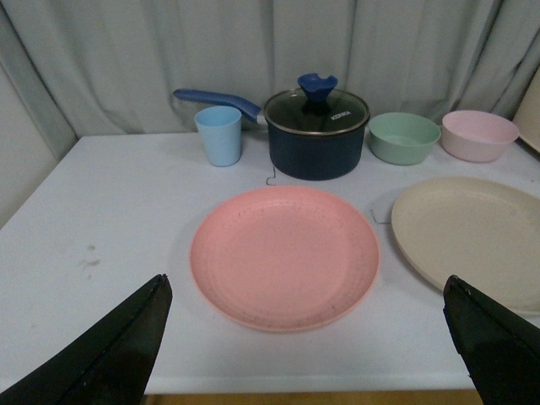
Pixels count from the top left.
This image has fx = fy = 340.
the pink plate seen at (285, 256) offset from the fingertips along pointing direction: 0.262 meters.
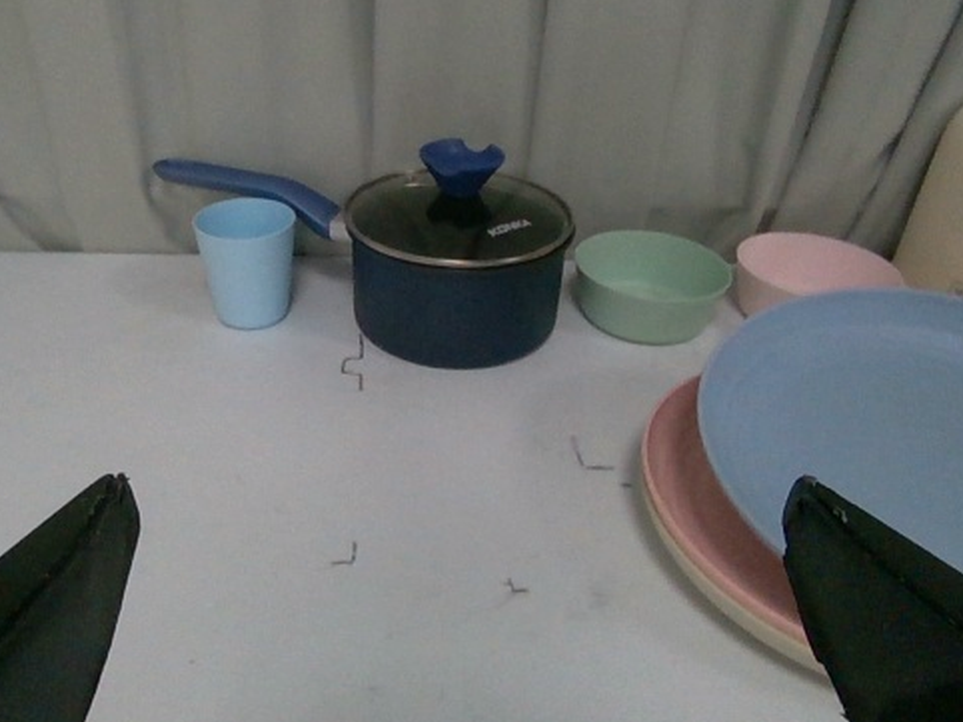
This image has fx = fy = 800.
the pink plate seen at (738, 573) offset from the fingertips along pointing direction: 0.199 meters.
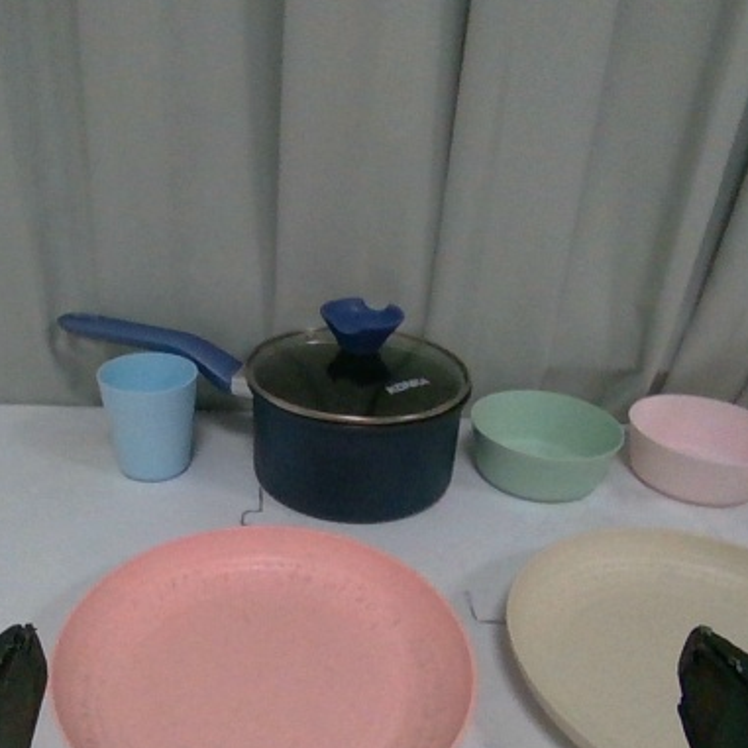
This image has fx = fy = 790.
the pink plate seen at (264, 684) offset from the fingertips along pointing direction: 0.245 meters.
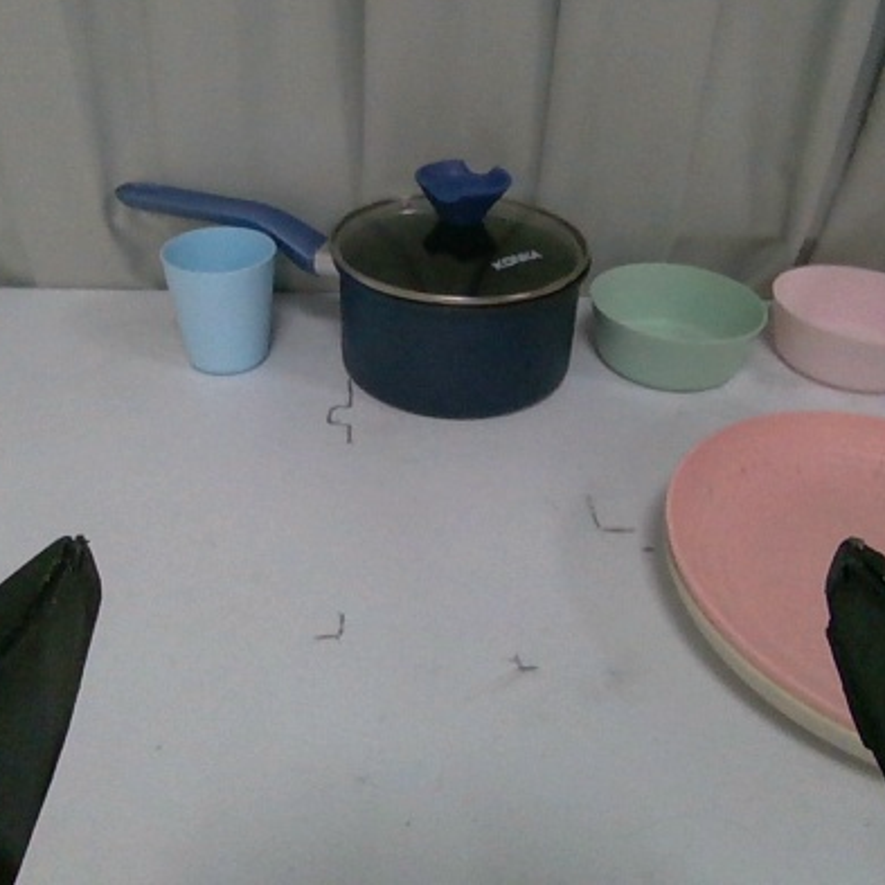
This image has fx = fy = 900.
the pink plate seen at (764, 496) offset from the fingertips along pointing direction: 0.307 meters.
